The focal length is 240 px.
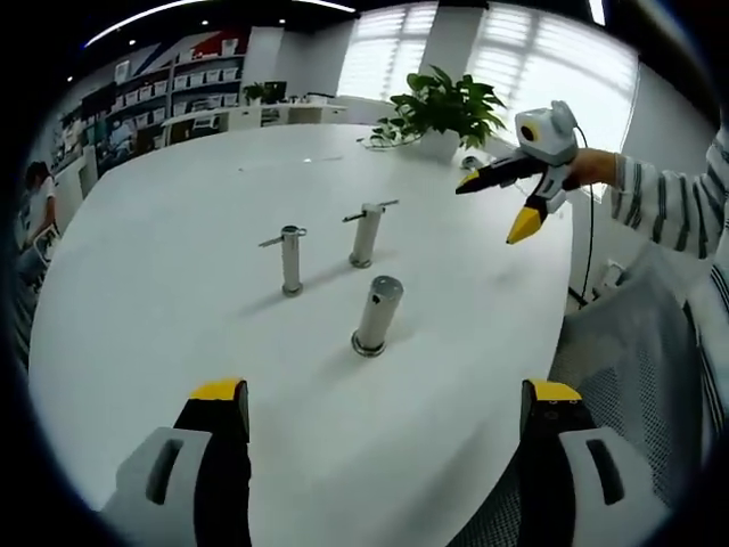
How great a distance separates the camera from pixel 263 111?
3048 mm

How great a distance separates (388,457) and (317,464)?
4.5 cm

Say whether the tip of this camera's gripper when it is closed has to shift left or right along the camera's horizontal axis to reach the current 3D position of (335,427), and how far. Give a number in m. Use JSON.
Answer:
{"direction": "left", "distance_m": 0.032}

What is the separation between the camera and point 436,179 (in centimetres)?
57.8

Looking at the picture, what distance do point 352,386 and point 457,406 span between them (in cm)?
8.0

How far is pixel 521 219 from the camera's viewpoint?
0.727ft

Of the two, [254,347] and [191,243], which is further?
[191,243]

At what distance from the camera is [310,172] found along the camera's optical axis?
434 millimetres

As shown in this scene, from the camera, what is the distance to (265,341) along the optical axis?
0.17 meters

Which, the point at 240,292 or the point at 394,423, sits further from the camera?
the point at 240,292

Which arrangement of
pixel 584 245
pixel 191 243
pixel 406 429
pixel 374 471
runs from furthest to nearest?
pixel 584 245, pixel 191 243, pixel 406 429, pixel 374 471

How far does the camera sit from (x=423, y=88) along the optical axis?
662mm

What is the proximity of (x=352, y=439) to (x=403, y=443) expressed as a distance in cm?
3.4

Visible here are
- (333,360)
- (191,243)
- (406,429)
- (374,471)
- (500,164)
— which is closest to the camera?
(374,471)

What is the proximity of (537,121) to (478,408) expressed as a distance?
0.993 ft

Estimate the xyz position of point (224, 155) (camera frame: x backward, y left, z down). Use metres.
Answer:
(-0.466, 0.398, -0.315)

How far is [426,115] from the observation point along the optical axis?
663 mm

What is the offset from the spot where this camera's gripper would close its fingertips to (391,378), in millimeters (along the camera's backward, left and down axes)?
(-51, -5, 15)

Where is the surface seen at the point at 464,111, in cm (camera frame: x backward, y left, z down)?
(-62.6, -28.0, -55.5)

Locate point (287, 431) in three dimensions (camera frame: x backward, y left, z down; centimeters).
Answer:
(-12.1, 5.8, 9.6)

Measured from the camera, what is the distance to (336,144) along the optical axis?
671 mm

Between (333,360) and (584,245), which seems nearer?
(333,360)

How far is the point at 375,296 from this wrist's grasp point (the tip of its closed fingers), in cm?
5.5

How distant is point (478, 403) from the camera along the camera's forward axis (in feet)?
0.53

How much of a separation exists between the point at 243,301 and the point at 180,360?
0.257ft

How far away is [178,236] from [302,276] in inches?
7.37

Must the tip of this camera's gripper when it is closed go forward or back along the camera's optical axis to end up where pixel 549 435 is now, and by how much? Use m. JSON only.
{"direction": "back", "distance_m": 0.059}
